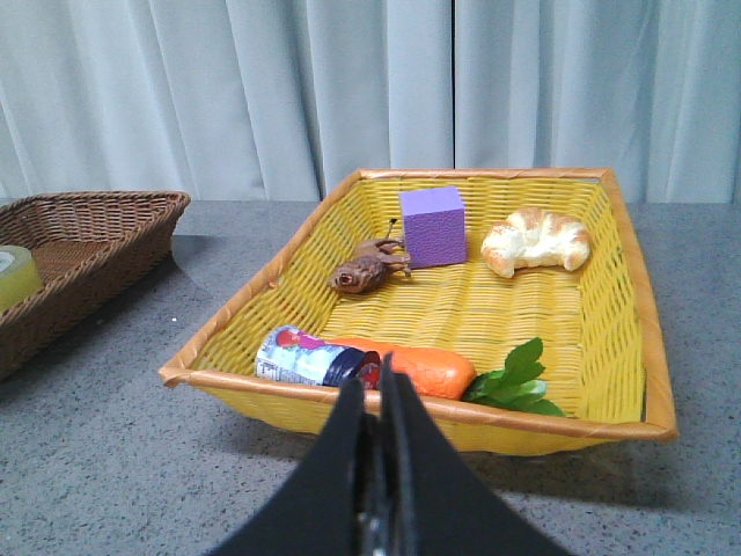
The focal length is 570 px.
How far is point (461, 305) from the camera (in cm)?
51.2
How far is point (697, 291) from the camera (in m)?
0.517
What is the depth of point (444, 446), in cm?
8.5
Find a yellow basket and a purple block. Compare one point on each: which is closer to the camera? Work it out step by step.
Yellow basket: pixel (593, 315), depth ≈ 44.4 cm
Purple block: pixel (433, 213), depth ≈ 54.1 cm
Comparison: 44.4 < 54.1
Closer: yellow basket
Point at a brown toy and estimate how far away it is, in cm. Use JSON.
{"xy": [374, 261], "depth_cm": 53.3}
